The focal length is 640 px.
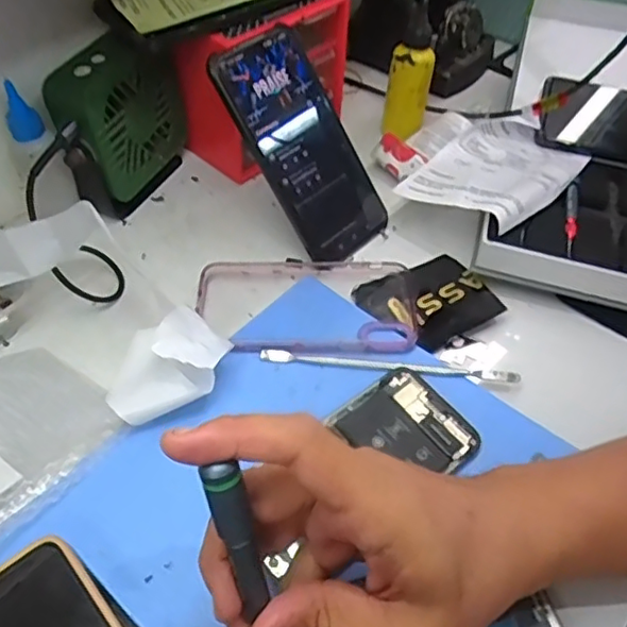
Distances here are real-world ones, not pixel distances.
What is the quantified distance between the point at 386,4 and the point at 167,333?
0.408 metres

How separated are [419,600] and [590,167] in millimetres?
414

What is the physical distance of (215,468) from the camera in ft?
0.755

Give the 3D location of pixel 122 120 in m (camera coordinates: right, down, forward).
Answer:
(-0.138, -0.139, 0.463)

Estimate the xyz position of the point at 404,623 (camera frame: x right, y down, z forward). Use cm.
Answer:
(3.5, 11.8, 24.4)

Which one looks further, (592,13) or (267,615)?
(592,13)

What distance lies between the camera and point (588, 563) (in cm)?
27.9

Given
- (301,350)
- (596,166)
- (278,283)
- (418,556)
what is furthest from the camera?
(596,166)

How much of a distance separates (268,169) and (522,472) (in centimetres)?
26.7

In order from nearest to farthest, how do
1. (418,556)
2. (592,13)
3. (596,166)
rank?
(418,556)
(596,166)
(592,13)

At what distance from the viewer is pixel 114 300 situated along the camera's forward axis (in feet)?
1.477

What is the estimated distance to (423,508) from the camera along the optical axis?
9.53 inches

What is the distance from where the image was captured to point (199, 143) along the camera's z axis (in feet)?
1.809

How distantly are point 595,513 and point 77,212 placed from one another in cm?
32.5

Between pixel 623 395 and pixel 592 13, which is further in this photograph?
pixel 592 13

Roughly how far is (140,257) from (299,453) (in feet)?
0.962

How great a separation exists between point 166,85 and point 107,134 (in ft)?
0.236

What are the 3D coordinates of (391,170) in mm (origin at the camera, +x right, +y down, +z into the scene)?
(65, -120, 537)

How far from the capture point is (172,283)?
462mm

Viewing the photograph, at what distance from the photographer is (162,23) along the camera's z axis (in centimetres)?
44.2

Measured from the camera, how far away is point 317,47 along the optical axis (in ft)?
1.798

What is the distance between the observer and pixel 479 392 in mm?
397
